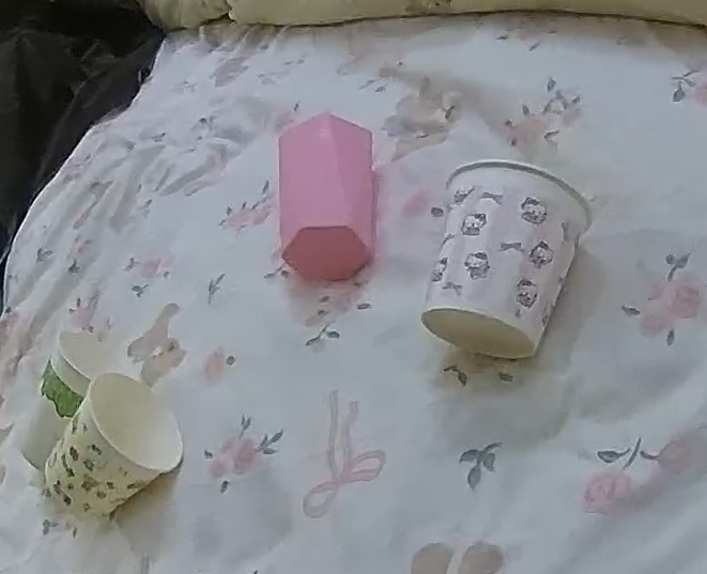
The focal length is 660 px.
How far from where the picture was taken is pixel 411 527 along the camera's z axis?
0.894 feet

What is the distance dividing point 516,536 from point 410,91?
34.9 cm

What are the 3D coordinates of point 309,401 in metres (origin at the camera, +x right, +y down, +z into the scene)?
(-0.024, 0.061, 0.354)

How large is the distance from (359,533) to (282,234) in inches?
7.28

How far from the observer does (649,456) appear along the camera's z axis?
0.23 meters

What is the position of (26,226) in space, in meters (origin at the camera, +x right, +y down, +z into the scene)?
(-0.400, -0.087, 0.731)

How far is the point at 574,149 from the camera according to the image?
344mm

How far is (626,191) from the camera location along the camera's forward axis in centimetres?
30.8

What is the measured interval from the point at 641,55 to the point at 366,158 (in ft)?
0.60

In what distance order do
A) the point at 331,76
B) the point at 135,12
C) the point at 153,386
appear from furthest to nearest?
the point at 135,12, the point at 331,76, the point at 153,386

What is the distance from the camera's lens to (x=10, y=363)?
57.7cm

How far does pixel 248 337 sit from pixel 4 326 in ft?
1.22

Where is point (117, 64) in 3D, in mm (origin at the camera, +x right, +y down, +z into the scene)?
(-418, -390, 1047)

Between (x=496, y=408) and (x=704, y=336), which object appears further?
(x=496, y=408)

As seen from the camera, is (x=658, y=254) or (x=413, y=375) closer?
(x=658, y=254)

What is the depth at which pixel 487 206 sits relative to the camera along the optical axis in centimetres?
28.2

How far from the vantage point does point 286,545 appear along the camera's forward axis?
0.31 metres

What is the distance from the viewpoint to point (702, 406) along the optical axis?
0.23 metres

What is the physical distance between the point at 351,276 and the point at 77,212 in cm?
43.0

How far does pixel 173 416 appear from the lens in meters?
0.41

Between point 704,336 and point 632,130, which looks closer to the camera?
point 704,336

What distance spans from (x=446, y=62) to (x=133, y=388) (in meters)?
0.31

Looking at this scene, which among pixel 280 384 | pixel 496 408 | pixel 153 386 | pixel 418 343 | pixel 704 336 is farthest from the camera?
pixel 153 386
